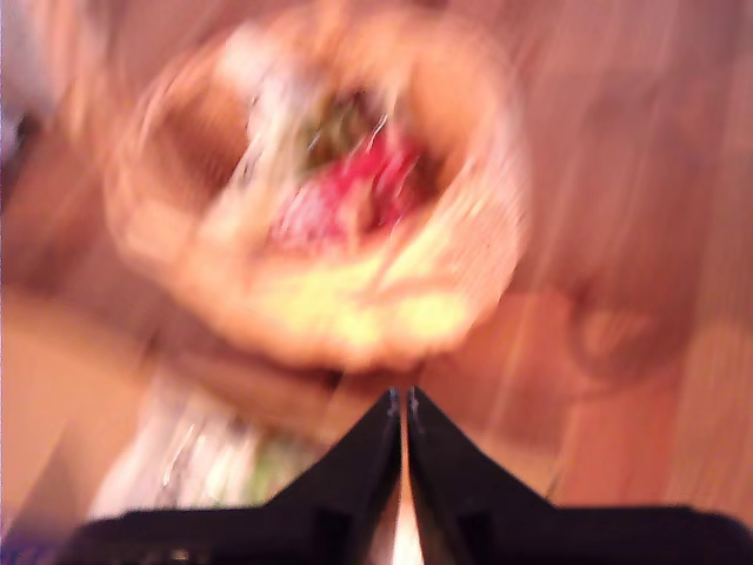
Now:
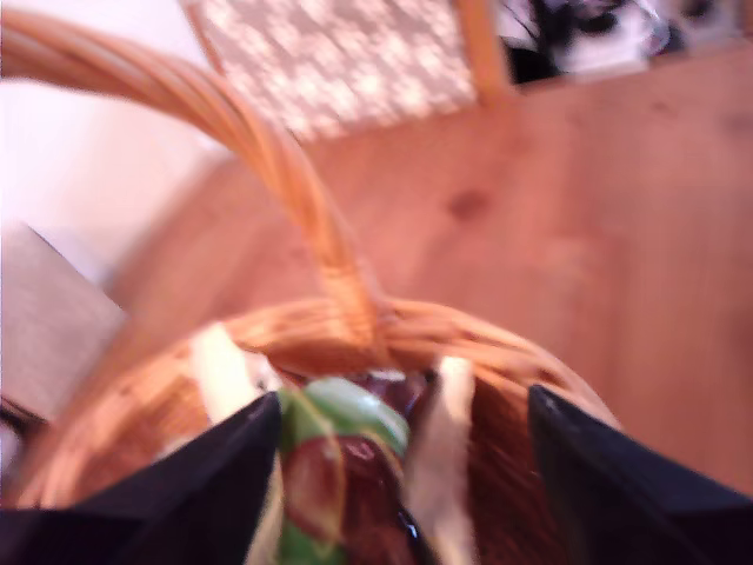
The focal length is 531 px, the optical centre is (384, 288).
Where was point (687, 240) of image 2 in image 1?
[579, 46]
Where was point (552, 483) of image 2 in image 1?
on the gripper
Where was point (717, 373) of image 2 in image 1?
[567, 131]
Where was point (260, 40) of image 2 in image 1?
out of view
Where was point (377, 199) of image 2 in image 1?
out of view
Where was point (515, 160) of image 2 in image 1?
out of view
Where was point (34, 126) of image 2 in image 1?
out of view
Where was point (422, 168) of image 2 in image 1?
out of view
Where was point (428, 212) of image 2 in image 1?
out of view
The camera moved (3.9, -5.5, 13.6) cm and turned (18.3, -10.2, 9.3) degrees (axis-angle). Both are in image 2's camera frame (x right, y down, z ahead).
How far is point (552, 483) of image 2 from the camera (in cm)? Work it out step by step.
In image 1: it moves with the camera, so can't triangulate
Depth by eye ≈ 11.5 cm
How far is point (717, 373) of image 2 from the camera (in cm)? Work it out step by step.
In image 1: (567, 131)
Lens distortion: small
Without the rotation = (567, 131) rotated by (-18.3, 10.2, -9.3) degrees = (653, 264)
Disparity in y = 264 − 373 = -109 px
Pixels from centre = 264 − 288 = -24 px
Depth = (focal length × move down − pixels from centre × move ahead) ÷ disparity = (531 × (-5.5) − (-24) × 13.6) ÷ (-109) = (-2920.5 − (-326.4)) ÷ (-109) = -2594.1 ÷ (-109) = 23.8 cm
